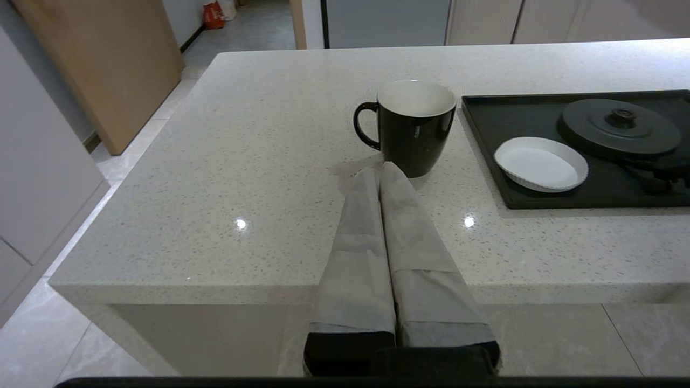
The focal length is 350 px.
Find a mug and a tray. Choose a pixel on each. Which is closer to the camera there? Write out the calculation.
Mug: pixel (413, 106), depth: about 45.1 cm
Tray: pixel (504, 117), depth: about 55.2 cm
Compare the depths: 45.1 < 55.2
Closer to the camera: mug
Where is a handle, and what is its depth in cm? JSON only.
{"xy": [356, 119], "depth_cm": 44.5}
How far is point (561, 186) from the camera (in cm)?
41.9
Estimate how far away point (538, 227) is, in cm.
39.1
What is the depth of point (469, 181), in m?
0.452
